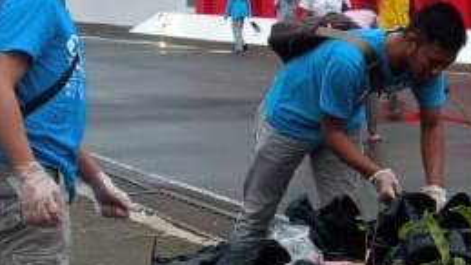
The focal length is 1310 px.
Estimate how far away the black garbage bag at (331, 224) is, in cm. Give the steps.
Endpoints: (289, 222), (367, 222)
Actual span ≈ 26.7 cm
Span in the image = 367 - 289 = 78 px
Depth = focal length * actual span / span in the image = 1310 * 26.7 / 78 = 448.4 cm
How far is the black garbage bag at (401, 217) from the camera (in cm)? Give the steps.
Endpoints: (374, 240), (426, 194)
Actual span ≈ 23.8 cm
Span in the image = sqrt((426 - 374)^2 + (240 - 194)^2) = 69 px
Depth = focal length * actual span / span in the image = 1310 * 23.8 / 69 = 451.9 cm
